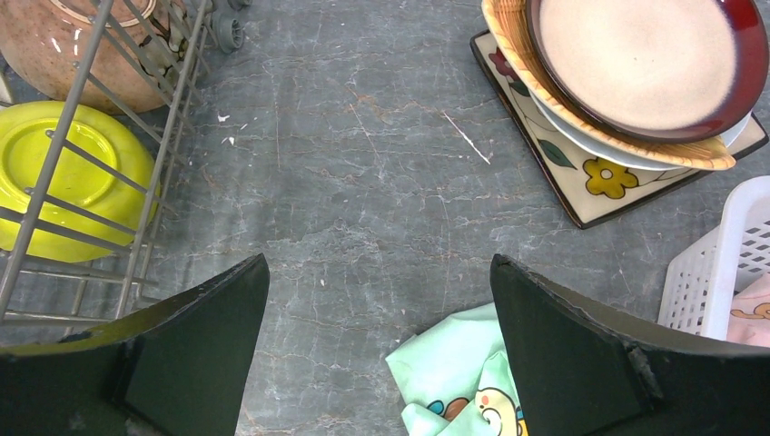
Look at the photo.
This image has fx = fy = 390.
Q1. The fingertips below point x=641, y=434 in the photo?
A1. no

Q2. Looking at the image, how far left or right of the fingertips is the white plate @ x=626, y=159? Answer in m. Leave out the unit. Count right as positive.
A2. +0.196

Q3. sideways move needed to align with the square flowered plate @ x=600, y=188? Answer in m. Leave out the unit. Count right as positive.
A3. +0.195

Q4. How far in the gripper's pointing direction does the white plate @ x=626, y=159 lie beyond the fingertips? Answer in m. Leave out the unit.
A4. 0.153

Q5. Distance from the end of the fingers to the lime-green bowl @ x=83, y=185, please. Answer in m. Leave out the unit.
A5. 0.211

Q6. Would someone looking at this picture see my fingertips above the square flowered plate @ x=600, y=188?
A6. no

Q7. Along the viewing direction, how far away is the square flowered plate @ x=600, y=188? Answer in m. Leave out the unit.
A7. 0.348

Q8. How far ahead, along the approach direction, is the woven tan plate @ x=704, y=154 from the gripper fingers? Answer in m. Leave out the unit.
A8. 0.144

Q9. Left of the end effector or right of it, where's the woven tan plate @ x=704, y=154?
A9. right

